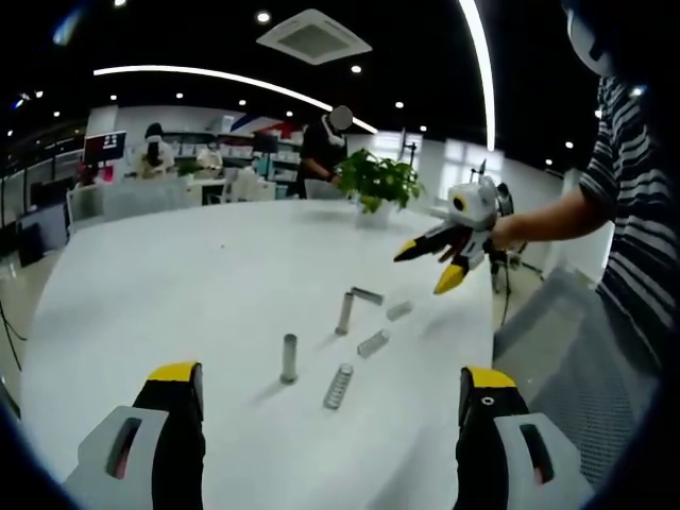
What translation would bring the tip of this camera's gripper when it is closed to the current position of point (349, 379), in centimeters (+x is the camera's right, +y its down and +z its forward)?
(0.9, 6.0, 9.3)

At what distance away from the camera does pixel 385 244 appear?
2.329 ft

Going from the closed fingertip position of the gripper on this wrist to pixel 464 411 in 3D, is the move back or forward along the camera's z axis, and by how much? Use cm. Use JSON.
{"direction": "back", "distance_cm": 4.6}

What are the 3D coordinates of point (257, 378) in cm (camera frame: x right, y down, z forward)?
(-7.8, 11.4, 19.2)

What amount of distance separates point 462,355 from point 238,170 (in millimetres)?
2972

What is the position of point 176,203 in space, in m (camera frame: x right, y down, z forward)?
(-0.818, -0.308, 0.913)

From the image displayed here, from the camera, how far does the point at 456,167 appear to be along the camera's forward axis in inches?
153.59

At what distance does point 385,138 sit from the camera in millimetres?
4532

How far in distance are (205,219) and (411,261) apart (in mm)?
727

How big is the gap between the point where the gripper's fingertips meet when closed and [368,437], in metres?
0.098

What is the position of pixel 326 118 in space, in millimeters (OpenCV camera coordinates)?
(-68, -990, 1306)

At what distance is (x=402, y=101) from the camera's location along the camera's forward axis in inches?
136.42

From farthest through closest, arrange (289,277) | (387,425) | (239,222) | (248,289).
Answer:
(239,222), (289,277), (248,289), (387,425)

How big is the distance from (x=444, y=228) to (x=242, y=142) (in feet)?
17.125

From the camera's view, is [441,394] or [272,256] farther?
[272,256]

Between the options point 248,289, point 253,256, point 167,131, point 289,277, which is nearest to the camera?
point 248,289

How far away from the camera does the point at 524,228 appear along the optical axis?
281 mm

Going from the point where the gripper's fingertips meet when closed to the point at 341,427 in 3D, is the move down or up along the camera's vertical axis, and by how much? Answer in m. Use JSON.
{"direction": "down", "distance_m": 0.083}

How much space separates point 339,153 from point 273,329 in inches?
57.47

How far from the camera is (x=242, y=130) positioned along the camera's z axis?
4.123 meters

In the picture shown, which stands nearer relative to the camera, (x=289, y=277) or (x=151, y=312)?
(x=151, y=312)

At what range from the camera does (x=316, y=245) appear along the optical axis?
60.1 centimetres

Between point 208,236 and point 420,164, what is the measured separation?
15.923 ft

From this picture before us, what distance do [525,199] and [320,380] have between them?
4.920 m

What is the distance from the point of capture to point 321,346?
0.254 m

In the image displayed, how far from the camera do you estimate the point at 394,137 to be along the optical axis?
4.395m

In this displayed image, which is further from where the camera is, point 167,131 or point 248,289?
point 167,131
